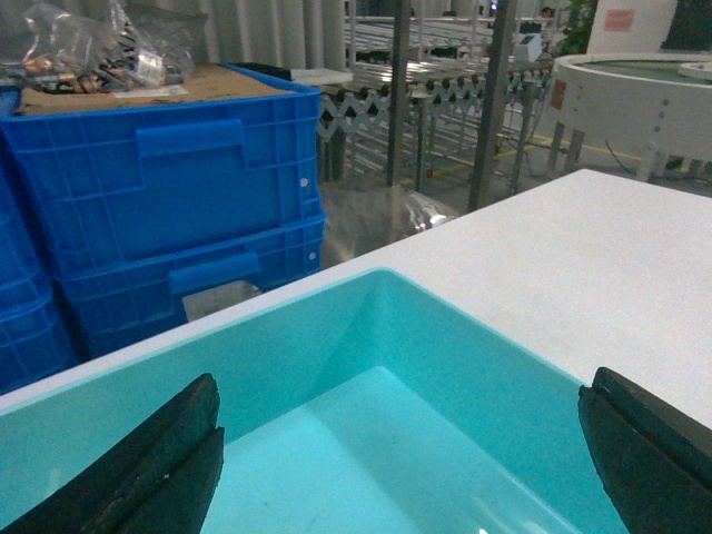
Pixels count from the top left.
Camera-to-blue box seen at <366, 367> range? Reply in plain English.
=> 39.2 cm or so.
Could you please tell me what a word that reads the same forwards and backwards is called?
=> It is called a palindrome.
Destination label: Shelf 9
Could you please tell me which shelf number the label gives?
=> The label gives shelf number 9.
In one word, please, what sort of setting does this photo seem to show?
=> Industrial
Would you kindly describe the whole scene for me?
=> Two dark gripper fingers are held over a teal bin that looks empty, with a white surface beyond it. Behind that are stacked blue crates, with a plastic bag of small parts on top of one stack. Further back there are metal posts, roller conveyors and a round white structure.
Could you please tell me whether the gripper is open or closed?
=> The gripper is open, with its two dark fingers wide apart.
